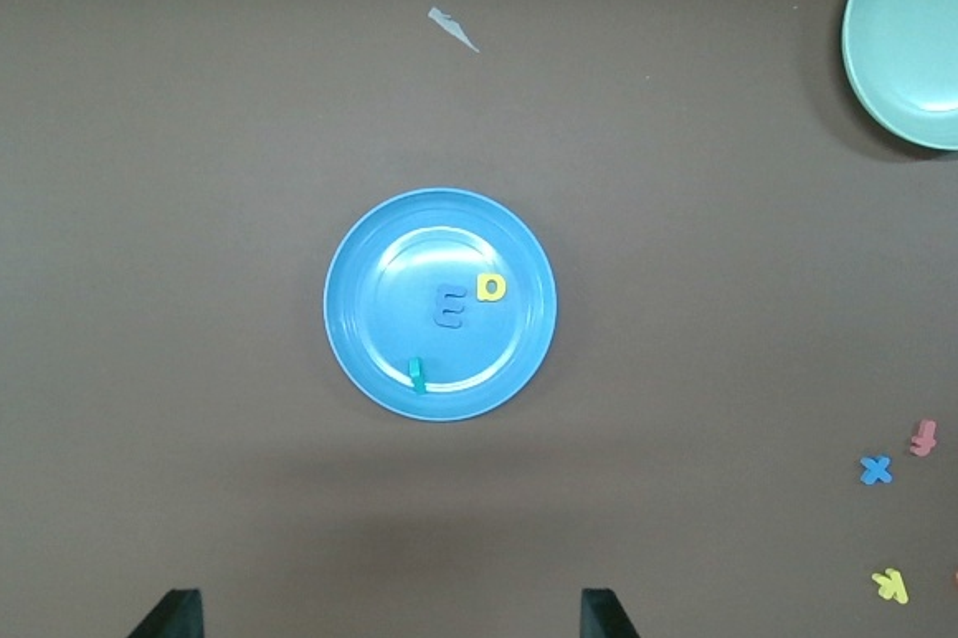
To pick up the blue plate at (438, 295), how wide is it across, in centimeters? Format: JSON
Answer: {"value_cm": 19.7}
